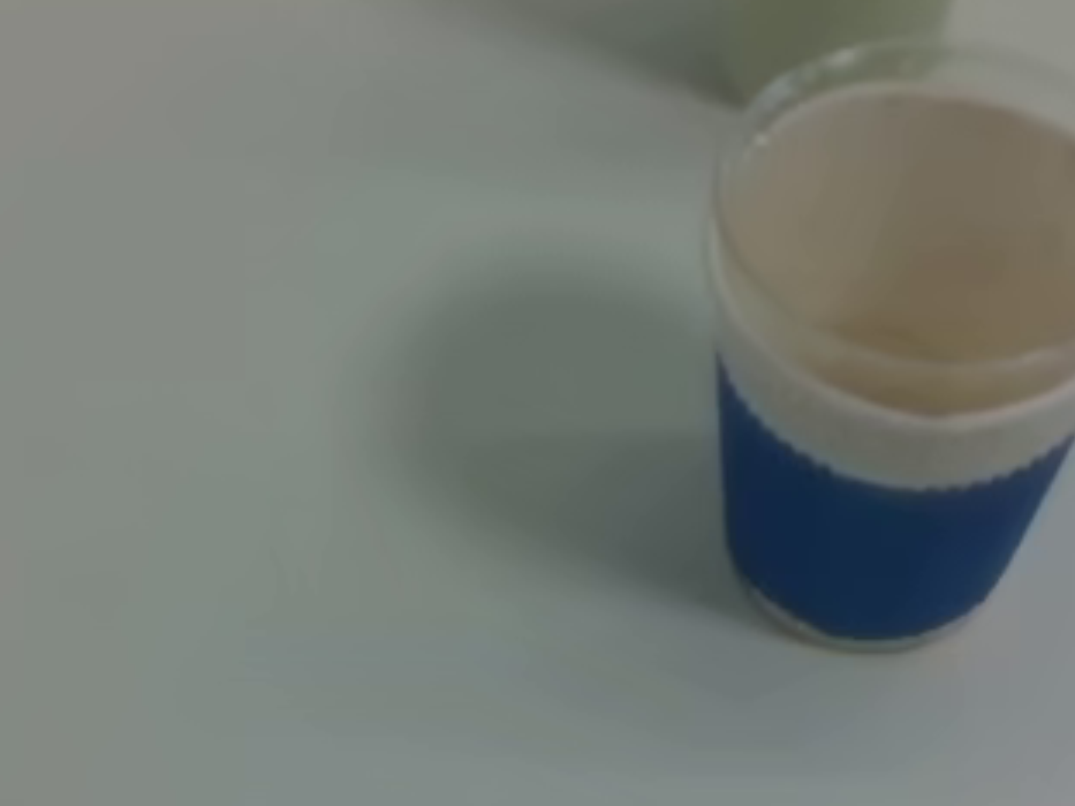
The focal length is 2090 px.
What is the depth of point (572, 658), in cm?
41.3
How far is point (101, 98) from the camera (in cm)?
50.7
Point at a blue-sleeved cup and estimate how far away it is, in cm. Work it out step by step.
Location: (938, 219)
Edges: (755, 595), (1017, 57)
Apparent size = √((1017 − 755)² + (595 − 57)²) = 598 px
True size ≈ 11.2 cm
Distance from the camera = focal length × true size / apparent size = 2090 × 11.2 / 598 = 39.1 cm
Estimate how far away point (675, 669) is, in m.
0.41
